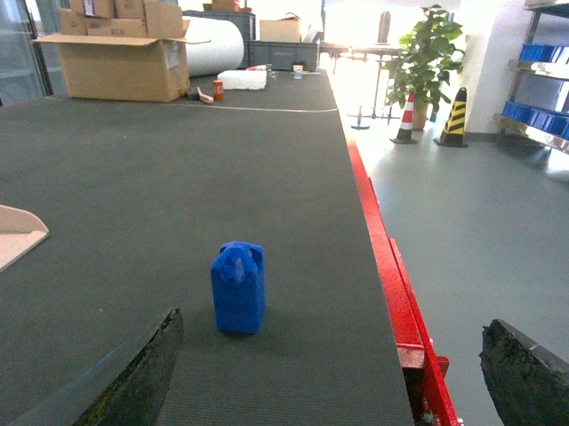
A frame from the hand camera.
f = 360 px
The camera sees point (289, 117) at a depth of 129.6 cm.
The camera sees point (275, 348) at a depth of 34.9 cm.
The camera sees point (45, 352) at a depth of 33.9 cm.
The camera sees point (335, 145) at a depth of 100.1 cm.
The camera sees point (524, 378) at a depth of 8.0 cm.
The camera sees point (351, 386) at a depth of 31.5 cm.
